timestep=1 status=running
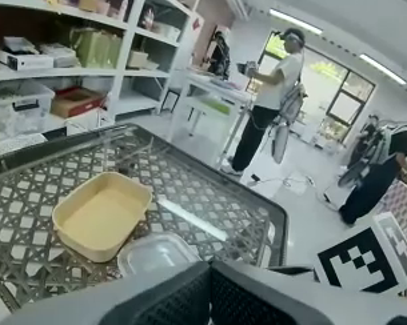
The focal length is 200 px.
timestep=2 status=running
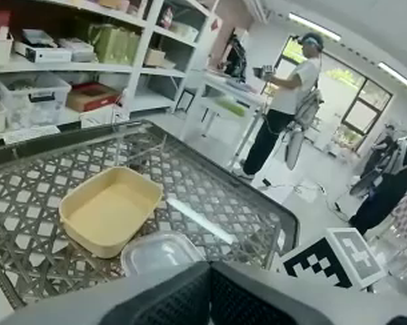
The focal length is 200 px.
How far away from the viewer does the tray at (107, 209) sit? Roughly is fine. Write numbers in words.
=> Thirty-two centimetres.
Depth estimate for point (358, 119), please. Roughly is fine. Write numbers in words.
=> Four hundred thirty-nine centimetres.
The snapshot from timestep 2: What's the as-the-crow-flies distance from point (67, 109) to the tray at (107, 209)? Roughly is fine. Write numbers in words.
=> One hundred fifty-seven centimetres.
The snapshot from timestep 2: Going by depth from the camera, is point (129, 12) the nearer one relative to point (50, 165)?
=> No.
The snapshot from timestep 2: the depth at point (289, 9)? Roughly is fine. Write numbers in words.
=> Three hundred sixty-seven centimetres.
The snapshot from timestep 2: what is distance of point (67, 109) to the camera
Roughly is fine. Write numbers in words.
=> One hundred forty-six centimetres.
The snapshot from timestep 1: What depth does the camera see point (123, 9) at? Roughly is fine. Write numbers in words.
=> One hundred thirty-eight centimetres.
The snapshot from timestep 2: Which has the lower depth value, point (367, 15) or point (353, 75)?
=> Point (367, 15).
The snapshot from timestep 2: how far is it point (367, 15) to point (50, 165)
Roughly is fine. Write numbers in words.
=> Four hundred forty-eight centimetres.
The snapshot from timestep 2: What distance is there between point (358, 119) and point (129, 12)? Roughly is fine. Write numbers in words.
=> Five hundred fifty-one centimetres.
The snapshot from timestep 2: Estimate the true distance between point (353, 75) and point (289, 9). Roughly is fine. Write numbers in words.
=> Two hundred twenty-eight centimetres.
